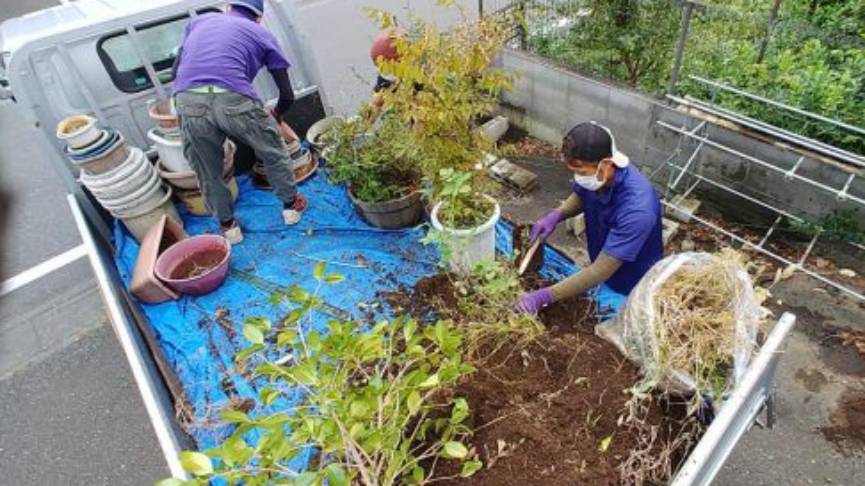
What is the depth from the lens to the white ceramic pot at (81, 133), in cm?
348.8
